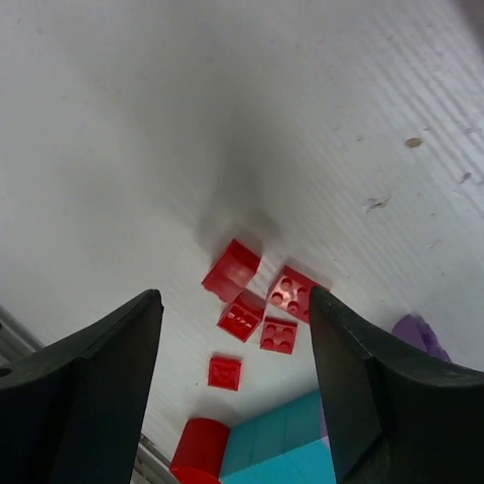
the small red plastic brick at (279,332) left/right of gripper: right
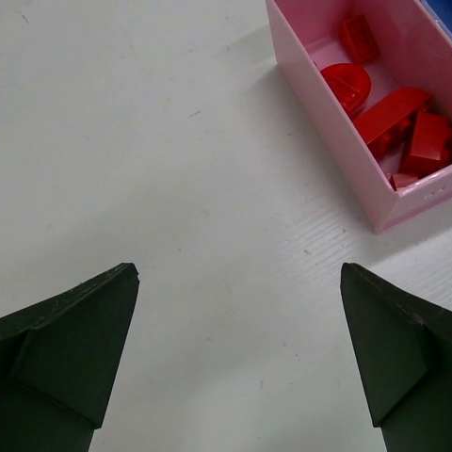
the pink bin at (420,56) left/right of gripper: right
